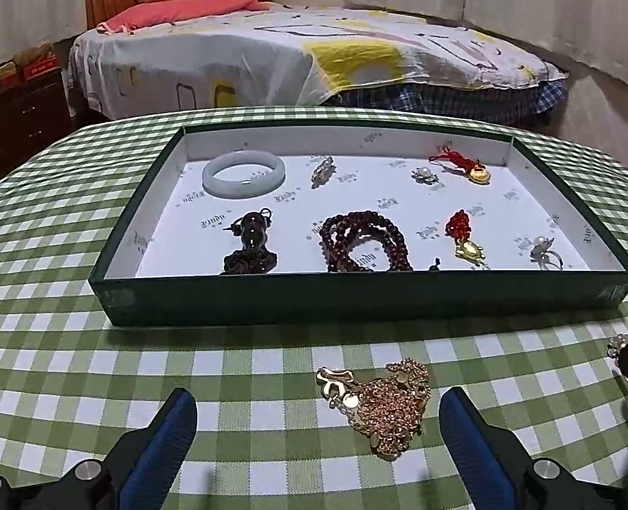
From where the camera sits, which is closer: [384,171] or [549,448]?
[549,448]

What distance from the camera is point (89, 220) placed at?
0.267 metres

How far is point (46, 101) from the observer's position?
4.970 feet

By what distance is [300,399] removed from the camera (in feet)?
0.514

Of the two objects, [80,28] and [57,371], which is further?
[80,28]

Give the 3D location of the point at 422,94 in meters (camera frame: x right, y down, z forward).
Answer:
(0.225, -0.345, 0.721)

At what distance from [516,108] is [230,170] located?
1188mm

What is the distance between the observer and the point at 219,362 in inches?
6.71

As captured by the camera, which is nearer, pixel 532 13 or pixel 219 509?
pixel 219 509

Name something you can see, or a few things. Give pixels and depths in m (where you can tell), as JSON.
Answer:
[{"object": "gold chain", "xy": [383, 400]}, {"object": "pale bangle", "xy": [244, 174]}, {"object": "green tray", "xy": [361, 302], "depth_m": 0.179}]

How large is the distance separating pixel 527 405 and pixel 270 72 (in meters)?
0.600

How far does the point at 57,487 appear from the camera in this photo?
57mm

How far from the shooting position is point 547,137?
53.0 cm

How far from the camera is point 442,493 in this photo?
0.398 feet

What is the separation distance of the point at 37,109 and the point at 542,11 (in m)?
2.472

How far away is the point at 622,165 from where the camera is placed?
1.617 feet

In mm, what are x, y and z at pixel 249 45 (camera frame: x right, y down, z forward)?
(-115, -380, 595)

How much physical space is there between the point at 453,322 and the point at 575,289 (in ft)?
0.266
